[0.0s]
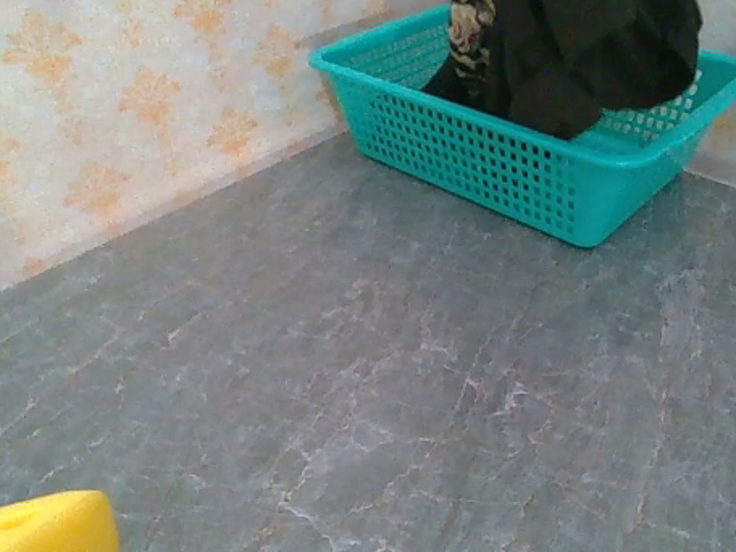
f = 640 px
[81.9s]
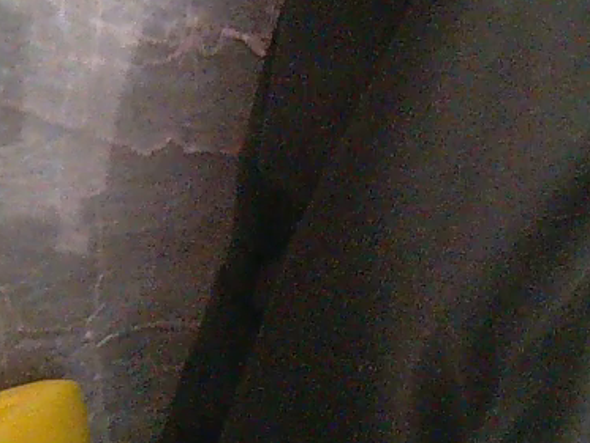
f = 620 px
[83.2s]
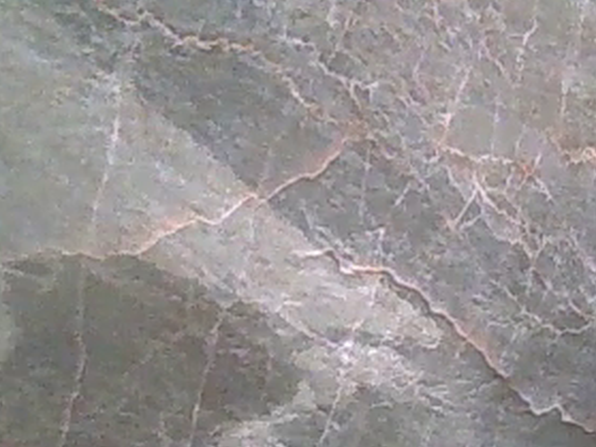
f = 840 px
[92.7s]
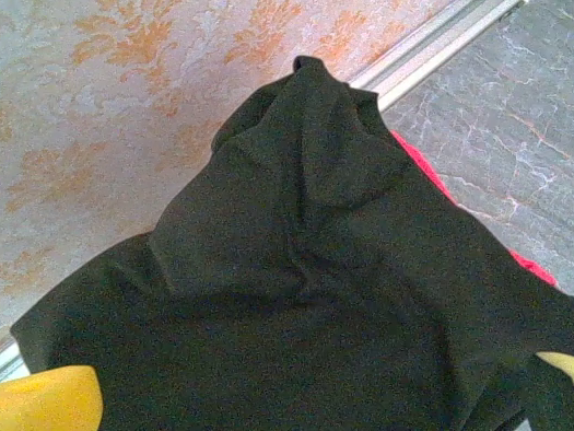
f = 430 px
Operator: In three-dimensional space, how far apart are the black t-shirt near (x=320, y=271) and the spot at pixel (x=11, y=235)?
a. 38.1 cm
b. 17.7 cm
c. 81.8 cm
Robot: b.
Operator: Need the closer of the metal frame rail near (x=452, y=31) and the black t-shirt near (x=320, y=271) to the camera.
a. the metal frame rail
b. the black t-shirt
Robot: b.
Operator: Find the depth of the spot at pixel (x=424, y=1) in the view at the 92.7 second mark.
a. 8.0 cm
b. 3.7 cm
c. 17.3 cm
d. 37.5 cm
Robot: d.
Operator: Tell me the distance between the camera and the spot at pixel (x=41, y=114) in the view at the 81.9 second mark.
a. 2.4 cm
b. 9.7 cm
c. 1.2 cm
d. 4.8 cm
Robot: b.
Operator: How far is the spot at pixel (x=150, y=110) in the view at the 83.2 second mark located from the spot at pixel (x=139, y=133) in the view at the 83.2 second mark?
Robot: 0.3 cm
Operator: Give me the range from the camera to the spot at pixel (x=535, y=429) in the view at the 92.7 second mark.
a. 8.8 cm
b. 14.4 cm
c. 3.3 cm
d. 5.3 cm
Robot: a.
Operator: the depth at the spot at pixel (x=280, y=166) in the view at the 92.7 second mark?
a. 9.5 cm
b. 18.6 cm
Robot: b.
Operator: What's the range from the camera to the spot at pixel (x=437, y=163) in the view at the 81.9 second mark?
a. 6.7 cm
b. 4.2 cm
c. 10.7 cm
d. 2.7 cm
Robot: c.
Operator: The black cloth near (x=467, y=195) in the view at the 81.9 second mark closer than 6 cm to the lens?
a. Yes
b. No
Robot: b.
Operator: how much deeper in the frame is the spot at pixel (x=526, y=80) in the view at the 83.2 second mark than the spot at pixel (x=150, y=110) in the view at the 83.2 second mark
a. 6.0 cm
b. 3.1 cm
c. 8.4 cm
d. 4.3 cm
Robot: b.
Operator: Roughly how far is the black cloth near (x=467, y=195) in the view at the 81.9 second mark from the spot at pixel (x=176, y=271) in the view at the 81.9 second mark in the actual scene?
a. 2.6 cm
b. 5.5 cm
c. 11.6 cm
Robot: b.
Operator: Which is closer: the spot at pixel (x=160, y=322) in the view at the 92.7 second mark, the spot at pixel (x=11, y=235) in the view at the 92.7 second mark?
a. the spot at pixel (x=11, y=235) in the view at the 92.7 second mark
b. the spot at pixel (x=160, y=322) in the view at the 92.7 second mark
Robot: b.
